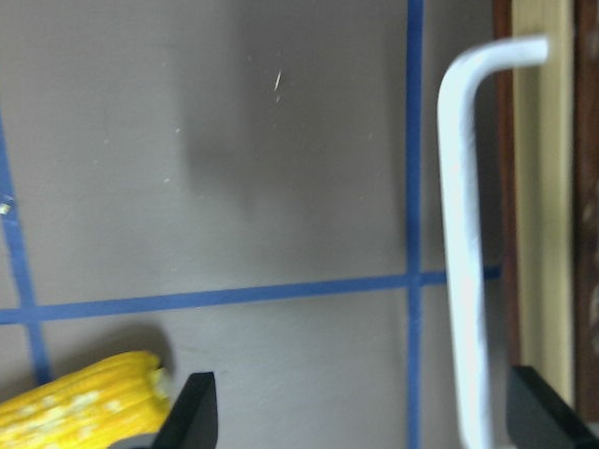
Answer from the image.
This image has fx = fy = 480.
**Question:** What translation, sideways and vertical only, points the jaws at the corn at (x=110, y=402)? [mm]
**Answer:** left: 129, down: 60

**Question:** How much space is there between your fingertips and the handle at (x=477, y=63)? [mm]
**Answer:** 112

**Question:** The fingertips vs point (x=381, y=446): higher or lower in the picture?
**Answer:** higher

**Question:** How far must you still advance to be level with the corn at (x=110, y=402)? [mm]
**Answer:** 95

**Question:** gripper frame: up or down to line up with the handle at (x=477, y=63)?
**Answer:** up

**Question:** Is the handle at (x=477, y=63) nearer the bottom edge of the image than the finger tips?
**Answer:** no

